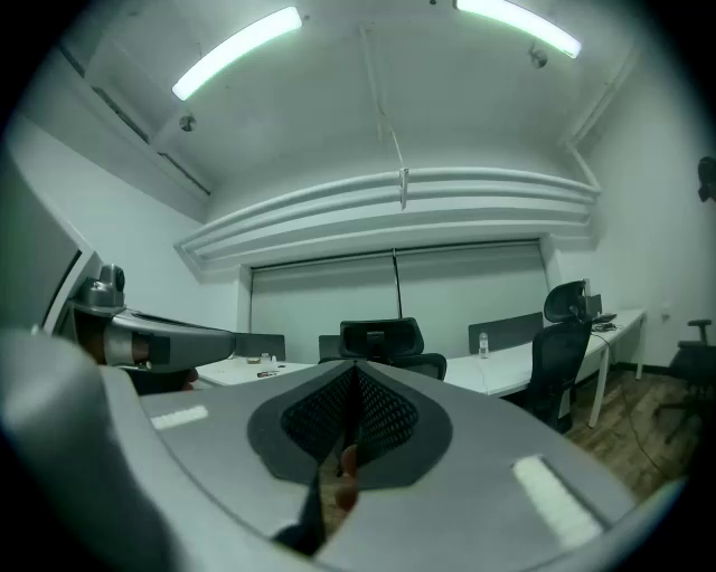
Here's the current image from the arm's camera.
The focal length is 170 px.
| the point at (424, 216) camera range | 4.5 feet |
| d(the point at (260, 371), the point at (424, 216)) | 5.9 feet |
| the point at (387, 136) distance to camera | 5.0 feet |
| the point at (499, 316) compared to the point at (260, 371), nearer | the point at (260, 371) |
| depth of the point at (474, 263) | 4.7 feet |
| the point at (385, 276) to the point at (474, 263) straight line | 2.9 feet |
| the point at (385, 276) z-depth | 5.2 feet |
